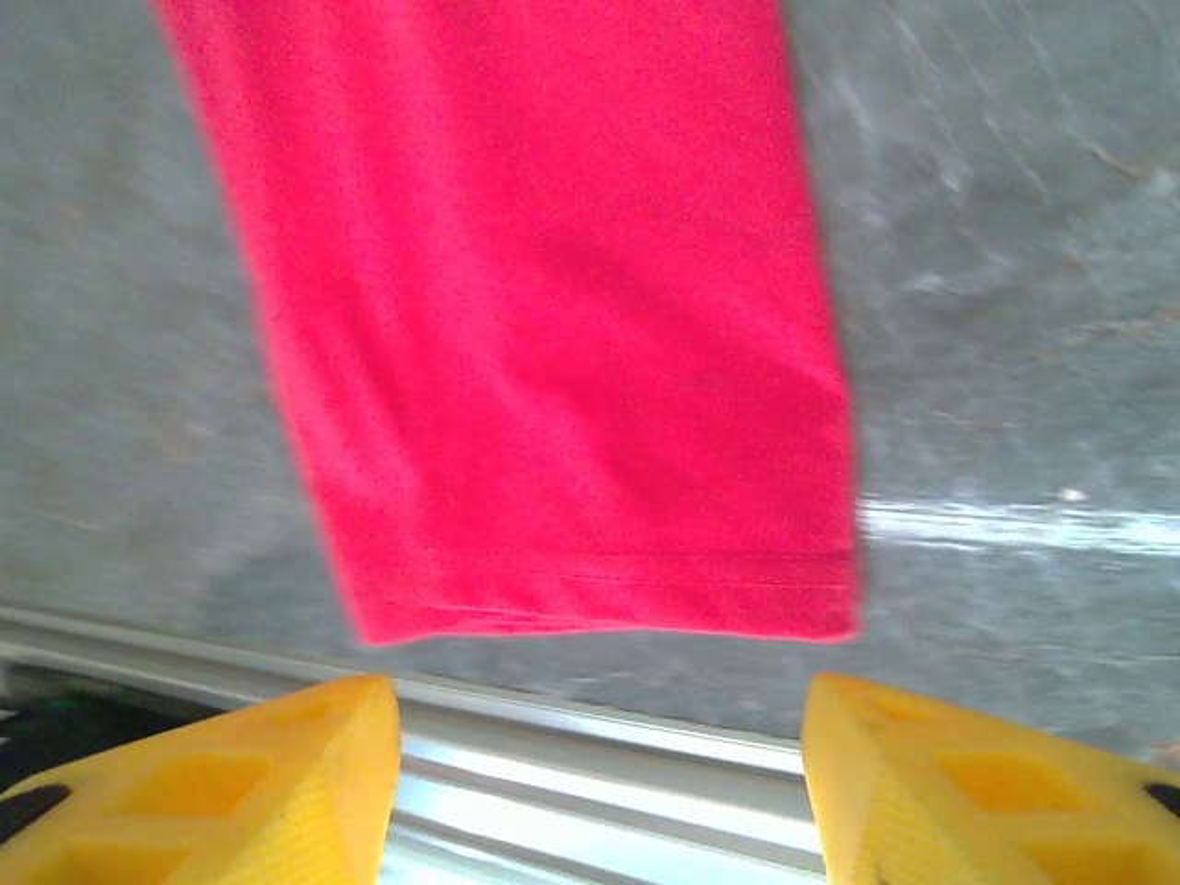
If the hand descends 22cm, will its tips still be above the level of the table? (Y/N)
N
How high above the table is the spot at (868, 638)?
0.0cm
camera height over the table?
17.4cm
